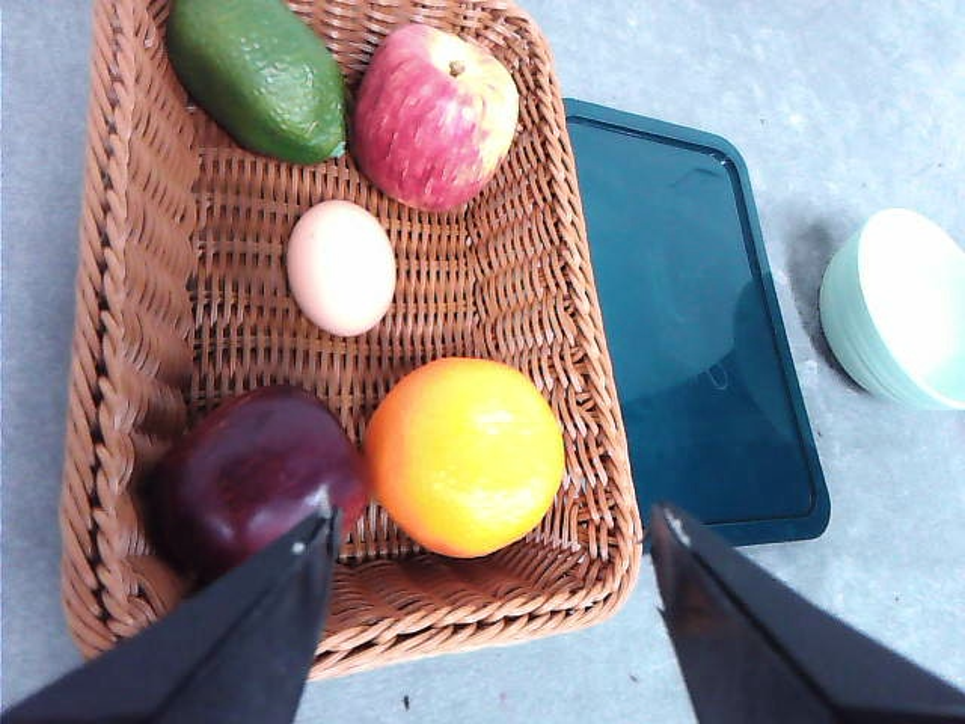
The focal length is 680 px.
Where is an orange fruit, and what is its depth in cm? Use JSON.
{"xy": [463, 438], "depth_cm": 24.5}
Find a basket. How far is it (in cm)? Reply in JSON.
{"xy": [189, 320], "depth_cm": 27.2}
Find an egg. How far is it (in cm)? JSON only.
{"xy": [340, 263], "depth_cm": 27.1}
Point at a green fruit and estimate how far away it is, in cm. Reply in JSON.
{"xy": [249, 61], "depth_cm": 26.8}
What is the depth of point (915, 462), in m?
0.48
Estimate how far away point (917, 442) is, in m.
0.48
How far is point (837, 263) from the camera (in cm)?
46.2
